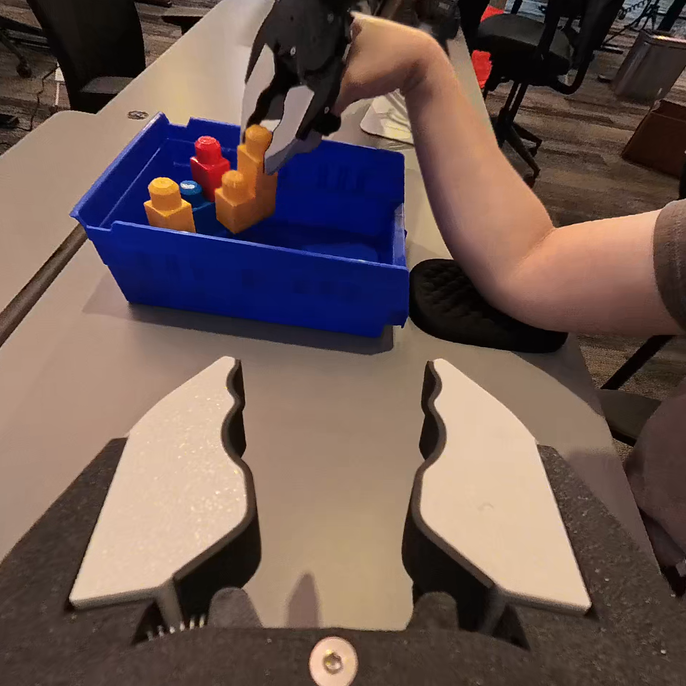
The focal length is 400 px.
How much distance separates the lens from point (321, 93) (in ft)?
1.259

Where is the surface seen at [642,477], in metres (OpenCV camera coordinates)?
(0.261, 0.120, 0.337)

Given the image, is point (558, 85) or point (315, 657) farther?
point (558, 85)

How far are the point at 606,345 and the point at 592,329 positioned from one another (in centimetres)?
139.1

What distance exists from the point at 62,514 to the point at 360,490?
26.6 cm

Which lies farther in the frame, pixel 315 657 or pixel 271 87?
pixel 271 87

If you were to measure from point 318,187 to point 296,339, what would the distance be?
0.695 ft

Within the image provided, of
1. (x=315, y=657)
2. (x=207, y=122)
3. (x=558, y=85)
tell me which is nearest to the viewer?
(x=315, y=657)

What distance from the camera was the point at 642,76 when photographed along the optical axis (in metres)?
3.471

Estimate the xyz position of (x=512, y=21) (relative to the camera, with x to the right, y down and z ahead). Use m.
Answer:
(0.809, -1.502, 2.085)

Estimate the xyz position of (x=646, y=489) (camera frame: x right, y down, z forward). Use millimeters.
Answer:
(259, 127, 328)

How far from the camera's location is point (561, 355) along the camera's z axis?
44.7cm

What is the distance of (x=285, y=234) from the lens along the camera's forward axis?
52.6cm

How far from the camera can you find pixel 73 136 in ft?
2.031

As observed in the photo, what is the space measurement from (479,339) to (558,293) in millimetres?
86

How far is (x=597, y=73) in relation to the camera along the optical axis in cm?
392.4

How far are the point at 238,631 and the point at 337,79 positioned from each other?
1.397 ft

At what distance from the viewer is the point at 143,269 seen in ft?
1.218

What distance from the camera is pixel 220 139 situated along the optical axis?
484 mm

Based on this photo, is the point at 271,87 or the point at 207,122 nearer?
the point at 271,87

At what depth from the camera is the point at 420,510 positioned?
0.071 meters

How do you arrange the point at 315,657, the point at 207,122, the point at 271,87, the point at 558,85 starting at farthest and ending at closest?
1. the point at 558,85
2. the point at 207,122
3. the point at 271,87
4. the point at 315,657

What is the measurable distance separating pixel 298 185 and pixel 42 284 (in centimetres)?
30.3
